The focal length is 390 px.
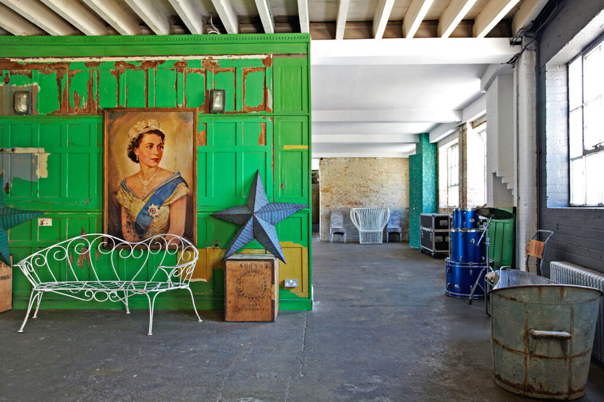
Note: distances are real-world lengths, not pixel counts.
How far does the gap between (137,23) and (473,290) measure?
5.36 meters

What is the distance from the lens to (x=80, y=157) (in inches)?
185

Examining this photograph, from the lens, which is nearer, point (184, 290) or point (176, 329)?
point (176, 329)

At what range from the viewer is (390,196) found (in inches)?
557

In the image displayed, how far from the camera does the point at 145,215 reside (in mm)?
4637

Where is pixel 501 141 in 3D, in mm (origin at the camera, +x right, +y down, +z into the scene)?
(2980, -894, 5875)

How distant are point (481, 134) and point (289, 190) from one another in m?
6.13

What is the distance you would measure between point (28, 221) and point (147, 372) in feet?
9.87

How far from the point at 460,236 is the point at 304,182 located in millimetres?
2278

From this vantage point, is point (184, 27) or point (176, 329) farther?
point (184, 27)

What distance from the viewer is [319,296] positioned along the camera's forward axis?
5344 millimetres

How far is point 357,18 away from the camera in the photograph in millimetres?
5039

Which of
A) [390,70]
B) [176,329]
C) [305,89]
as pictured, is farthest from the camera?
[390,70]

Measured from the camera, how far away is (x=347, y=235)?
46.1ft

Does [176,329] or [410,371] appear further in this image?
[176,329]

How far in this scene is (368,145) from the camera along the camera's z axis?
1290 cm

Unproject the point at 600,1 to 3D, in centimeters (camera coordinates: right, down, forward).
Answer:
(257, -171, 338)

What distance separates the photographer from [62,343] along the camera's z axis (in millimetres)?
3475

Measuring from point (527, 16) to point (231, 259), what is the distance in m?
4.34

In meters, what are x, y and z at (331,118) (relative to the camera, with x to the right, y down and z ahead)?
(0.67, -1.91, 9.06)

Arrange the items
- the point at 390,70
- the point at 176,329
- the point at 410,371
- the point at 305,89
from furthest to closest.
the point at 390,70 > the point at 305,89 > the point at 176,329 > the point at 410,371

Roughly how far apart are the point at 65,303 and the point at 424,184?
9.26m

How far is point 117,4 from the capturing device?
446 centimetres
